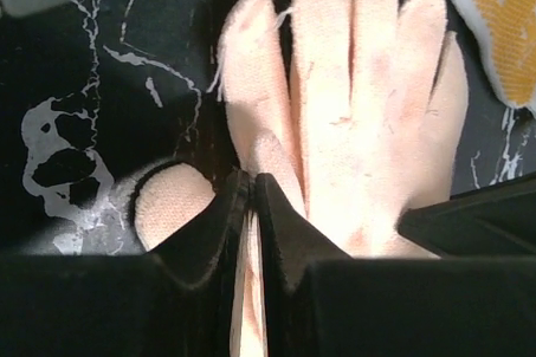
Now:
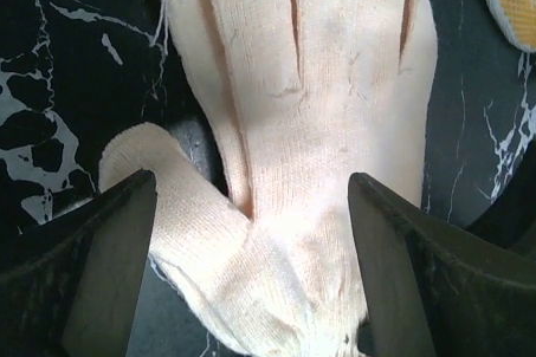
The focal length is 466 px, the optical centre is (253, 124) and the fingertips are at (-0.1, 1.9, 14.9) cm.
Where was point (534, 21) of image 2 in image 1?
[520, 80]
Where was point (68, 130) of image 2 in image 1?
[105, 169]
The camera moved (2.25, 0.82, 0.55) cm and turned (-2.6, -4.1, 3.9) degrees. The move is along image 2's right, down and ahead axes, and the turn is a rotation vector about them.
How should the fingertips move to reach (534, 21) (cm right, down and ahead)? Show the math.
Match in image 1: (520, 80)
Lens distortion: small
Without the rotation = (520, 80) rotated by (2.6, 4.1, -3.9) degrees = (564, 36)
Parallax in x = 564 - 534 = 30 px
Pixels from centre = 564 - 253 = 311 px
Depth = (focal length · move right - pixels from centre · move ahead) / parallax = (466 · 2.25 - 311 · 0.55) / 30 = (1048.5 - 171.05) / 30 = 877.45 / 30 = 29.2 cm
Right of the camera ≈ 17.8 cm
Down from the camera ≈ -6.6 cm
Offset = (right, down, depth) - fingertips = (17.8, -6.6, 29.2) - (-0.1, 1.9, 14.9) = (17.9, -8.5, 14.3) cm
Between the fingers? no
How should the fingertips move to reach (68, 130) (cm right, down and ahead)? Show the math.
Match in image 1: (105, 169)
Lens distortion: small
Without the rotation = (105, 169) rotated by (2.6, 4.1, -3.9) degrees = (144, 156)
Parallax in x = 144 - 68 = 76 px
Pixels from centre = 144 - 253 = -109 px
Depth = (focal length · move right - pixels from centre · move ahead) / parallax = (466 · 2.25 - (-109) · 0.55) / 76 = (1048.5 - (-59.95)) / 76 = 1108.45 / 76 = 14.6 cm
Right of the camera = (x - centre x) · depth / focal length = (68 - 253) · 14.6 / 466 = -5.8 cm
Down from the camera = (y - centre y) · depth / focal length = (130 - 124) · 14.6 / 466 = 0.2 cm
Offset = (right, down, depth) - fingertips = (-5.8, 0.2, 14.6) - (-0.1, 1.9, 14.9) = (-5.7, -1.7, -0.3) cm
Between the fingers? no
